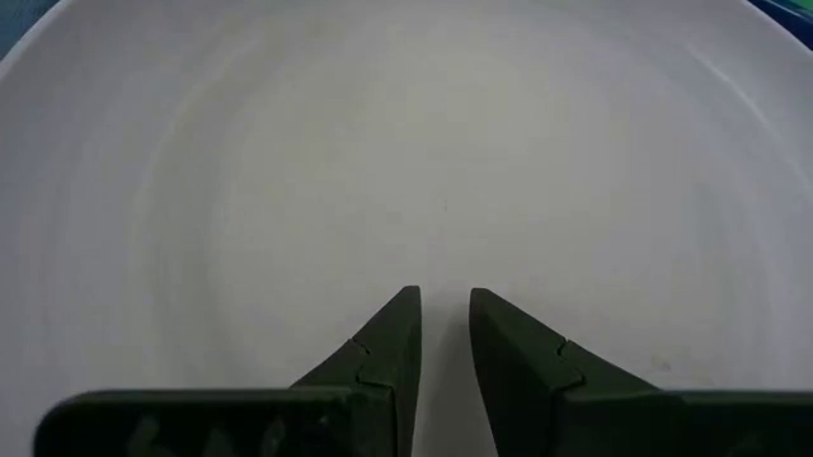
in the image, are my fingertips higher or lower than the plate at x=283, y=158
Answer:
lower
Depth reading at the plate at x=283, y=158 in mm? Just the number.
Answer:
136
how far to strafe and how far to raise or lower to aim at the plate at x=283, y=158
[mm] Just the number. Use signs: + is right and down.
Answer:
[-52, -32]
